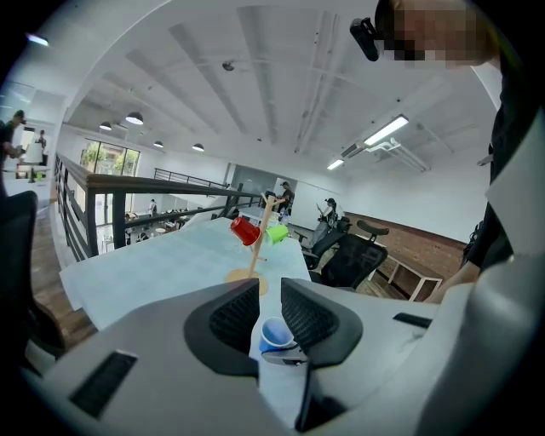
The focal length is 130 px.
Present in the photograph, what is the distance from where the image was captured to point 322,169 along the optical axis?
5.93 metres

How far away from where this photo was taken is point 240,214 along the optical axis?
2.06 m

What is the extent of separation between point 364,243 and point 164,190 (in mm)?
1779

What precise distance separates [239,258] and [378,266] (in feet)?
3.82

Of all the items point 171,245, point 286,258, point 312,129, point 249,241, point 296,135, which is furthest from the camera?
point 296,135

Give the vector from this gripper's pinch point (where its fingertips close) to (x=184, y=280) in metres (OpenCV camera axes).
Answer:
(-0.302, 0.170, 0.252)

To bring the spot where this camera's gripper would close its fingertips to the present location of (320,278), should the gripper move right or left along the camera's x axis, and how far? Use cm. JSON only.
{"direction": "right", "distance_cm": 53.6}

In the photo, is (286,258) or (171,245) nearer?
(171,245)

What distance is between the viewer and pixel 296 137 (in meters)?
4.77

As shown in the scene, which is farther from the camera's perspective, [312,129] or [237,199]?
[237,199]

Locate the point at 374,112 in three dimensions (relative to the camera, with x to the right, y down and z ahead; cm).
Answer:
(234.0, -231.9, 198.2)

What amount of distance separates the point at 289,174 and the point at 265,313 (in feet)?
20.57

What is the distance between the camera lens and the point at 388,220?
9.937ft

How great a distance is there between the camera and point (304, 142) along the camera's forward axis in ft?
15.13

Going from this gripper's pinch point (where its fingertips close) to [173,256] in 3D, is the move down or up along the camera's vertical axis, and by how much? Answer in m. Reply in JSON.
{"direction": "down", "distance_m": 0.124}

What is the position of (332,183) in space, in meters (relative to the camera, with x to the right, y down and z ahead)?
(3.054, -1.560, 5.962)

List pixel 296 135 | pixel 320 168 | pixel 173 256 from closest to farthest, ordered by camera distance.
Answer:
pixel 173 256, pixel 296 135, pixel 320 168

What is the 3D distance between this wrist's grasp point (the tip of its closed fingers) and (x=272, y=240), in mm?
320

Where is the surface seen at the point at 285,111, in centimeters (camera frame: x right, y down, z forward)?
(46.2, -324.4, 341.7)

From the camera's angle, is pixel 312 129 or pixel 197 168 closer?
pixel 312 129

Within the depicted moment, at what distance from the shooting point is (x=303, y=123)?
337.9cm

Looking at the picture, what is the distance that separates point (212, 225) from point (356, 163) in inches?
223.70

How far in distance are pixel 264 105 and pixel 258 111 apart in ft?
2.58

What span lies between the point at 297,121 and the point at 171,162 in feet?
22.84

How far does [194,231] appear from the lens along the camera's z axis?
0.77 metres

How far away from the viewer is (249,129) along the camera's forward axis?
5342mm

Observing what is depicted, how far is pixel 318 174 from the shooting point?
19.622 ft
